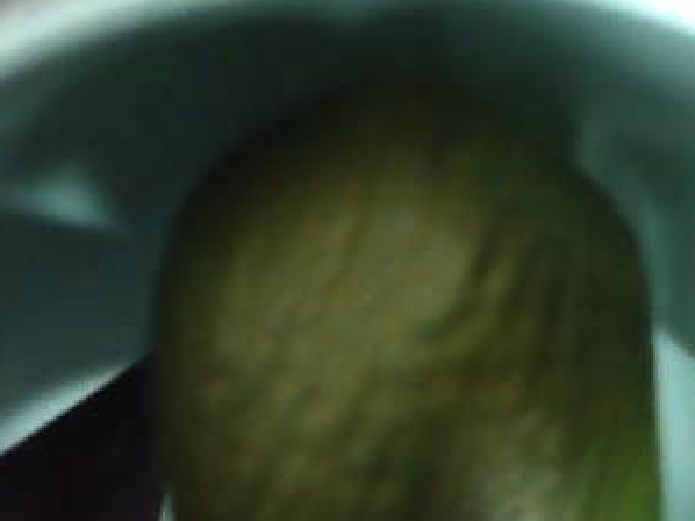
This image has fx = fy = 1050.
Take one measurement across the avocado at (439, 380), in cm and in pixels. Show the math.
Physical span ≈ 4.6 cm
Endpoints: (156, 380), (651, 380)
Span in the image = 651 − 156 = 495 px
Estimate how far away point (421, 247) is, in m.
0.090
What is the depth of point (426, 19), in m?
0.119
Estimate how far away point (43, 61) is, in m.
0.111
